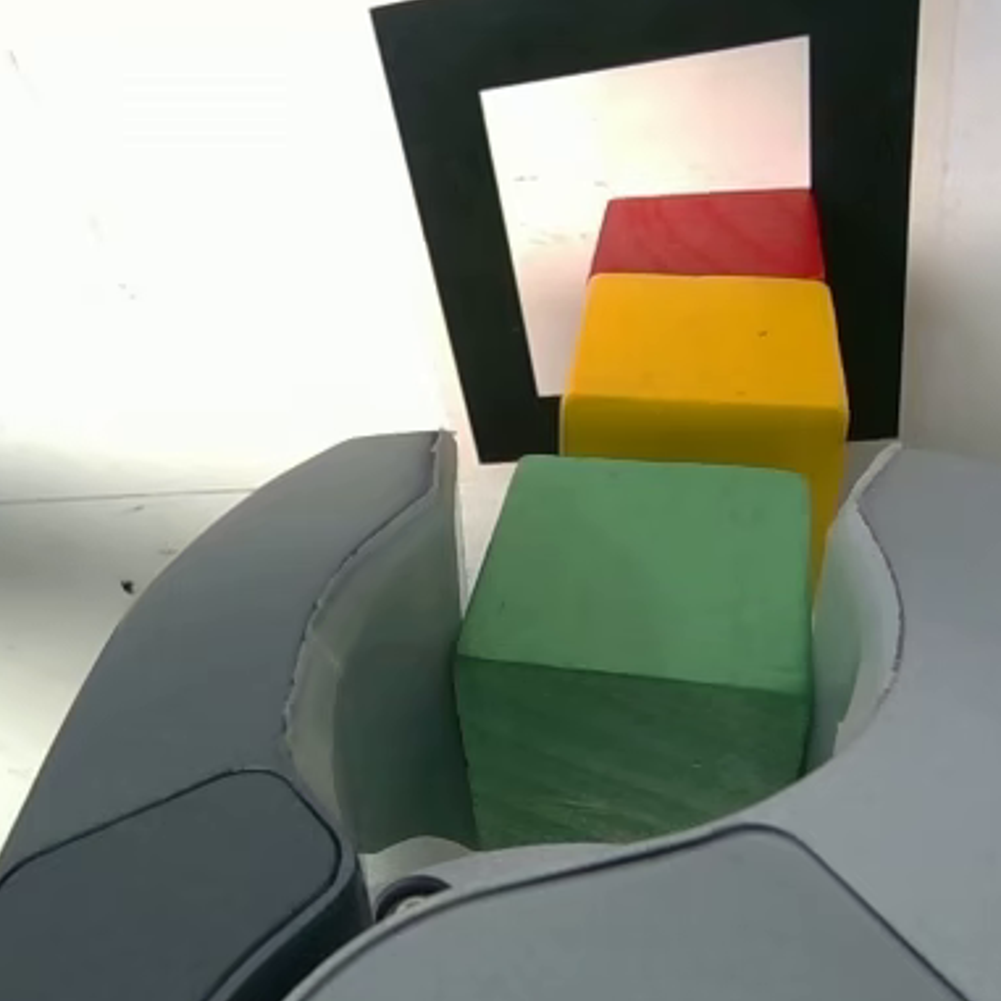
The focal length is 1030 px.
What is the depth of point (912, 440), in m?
0.23
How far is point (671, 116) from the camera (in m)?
0.20
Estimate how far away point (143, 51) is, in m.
0.21
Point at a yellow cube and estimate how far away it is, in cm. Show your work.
Pixel: (697, 366)
Edges: (572, 371), (844, 431)
Size in pixels = √((844 - 572)² + (431 - 371)²) = 279 px
Physical size ≈ 3.9 cm
Distance = focal length × physical size / size in pixels = 1030 × 3.9 / 279 = 14.4 cm
